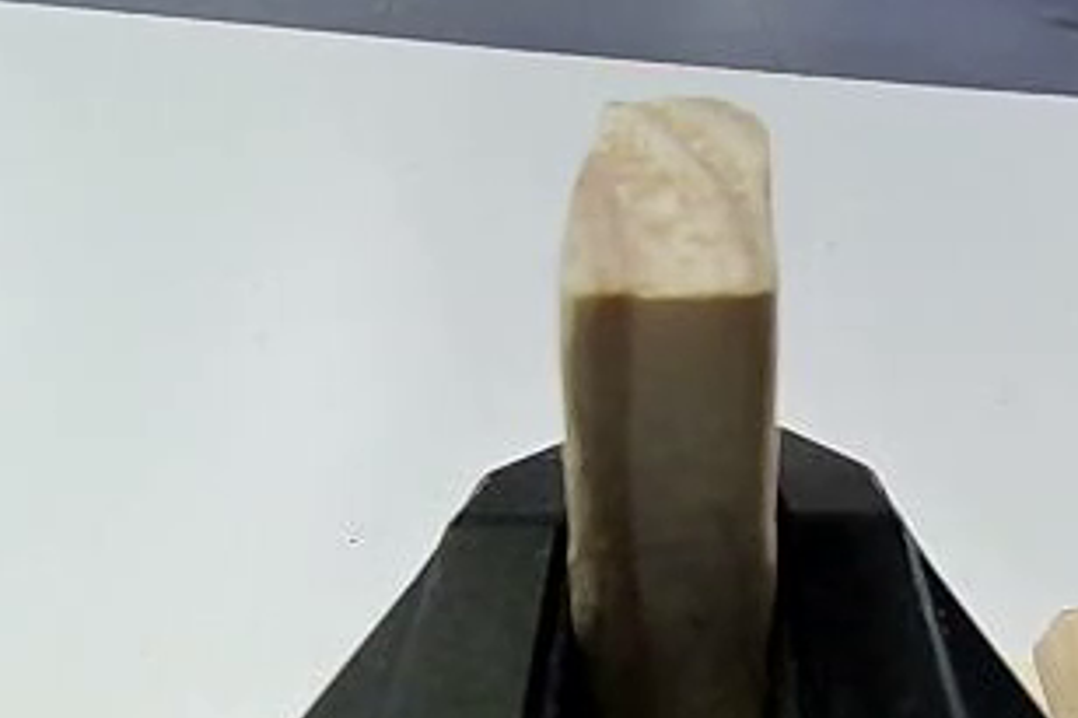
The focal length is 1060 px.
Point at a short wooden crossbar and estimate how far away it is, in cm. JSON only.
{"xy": [663, 404], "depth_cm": 6.1}
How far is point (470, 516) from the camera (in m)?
0.08
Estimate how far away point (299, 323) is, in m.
0.29
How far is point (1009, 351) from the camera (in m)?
0.32
